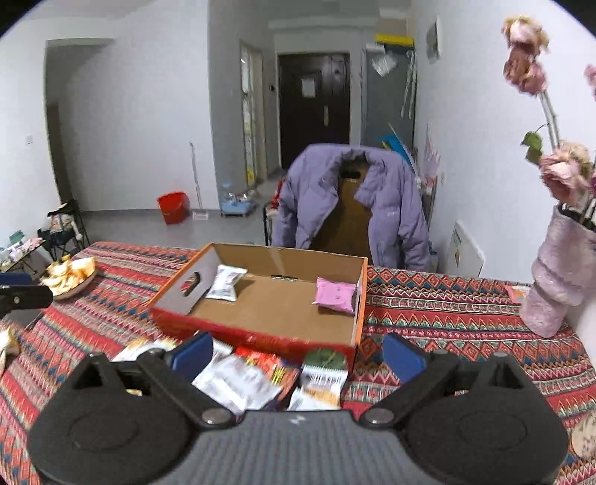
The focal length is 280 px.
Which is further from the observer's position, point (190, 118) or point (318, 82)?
point (318, 82)

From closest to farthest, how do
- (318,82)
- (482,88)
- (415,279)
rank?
(415,279)
(482,88)
(318,82)

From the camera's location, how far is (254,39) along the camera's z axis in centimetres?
274.6

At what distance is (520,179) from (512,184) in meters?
0.060

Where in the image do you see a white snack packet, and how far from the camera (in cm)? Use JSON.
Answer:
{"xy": [225, 282], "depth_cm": 51.7}

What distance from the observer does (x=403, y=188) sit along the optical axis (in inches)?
40.61

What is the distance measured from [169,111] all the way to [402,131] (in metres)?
2.401

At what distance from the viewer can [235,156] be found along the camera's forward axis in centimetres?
302.2

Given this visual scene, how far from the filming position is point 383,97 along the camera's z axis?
89.73 inches

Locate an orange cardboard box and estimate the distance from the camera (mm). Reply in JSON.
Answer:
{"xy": [257, 337], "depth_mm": 352}

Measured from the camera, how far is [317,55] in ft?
11.264

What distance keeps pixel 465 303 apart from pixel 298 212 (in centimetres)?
89.0

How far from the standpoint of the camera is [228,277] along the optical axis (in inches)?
20.78

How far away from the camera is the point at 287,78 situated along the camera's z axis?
3.746 metres

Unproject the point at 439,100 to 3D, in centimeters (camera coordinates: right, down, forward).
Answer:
(96.8, -117.4, 147.3)

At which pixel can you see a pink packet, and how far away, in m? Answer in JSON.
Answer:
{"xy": [335, 294], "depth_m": 0.491}

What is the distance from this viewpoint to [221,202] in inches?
111.96

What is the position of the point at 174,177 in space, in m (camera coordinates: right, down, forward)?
(-1.371, -1.018, 2.715)

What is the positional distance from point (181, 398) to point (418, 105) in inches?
111.69
